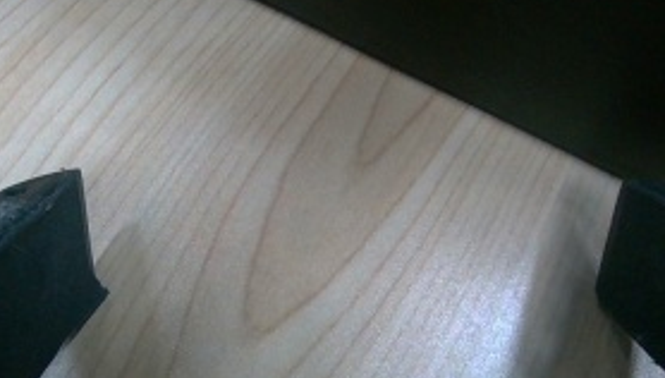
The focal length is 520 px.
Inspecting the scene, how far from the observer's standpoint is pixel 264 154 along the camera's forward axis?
106mm

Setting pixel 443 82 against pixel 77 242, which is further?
pixel 443 82

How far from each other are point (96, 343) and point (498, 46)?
3.47 inches

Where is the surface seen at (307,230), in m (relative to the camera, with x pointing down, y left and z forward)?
(0.008, 0.005, 0.100)

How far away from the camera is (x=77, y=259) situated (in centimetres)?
7.6

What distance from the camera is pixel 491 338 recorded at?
9.4 centimetres

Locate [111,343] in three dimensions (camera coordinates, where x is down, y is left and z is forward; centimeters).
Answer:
(2.7, 3.9, 8.9)

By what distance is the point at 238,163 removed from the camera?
104mm

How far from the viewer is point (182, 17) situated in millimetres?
118

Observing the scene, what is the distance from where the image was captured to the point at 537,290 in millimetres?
98

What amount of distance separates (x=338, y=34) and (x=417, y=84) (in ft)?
0.067

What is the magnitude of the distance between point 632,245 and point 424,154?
0.134 feet

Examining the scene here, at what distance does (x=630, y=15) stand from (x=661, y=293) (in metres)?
0.040

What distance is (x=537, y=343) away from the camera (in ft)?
0.309

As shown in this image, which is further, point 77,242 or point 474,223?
point 474,223

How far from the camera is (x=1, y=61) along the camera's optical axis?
0.363ft

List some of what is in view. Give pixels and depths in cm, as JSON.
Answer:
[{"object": "wooden table", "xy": [269, 185], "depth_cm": 10.3}]

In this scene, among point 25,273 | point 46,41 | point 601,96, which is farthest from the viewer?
point 46,41
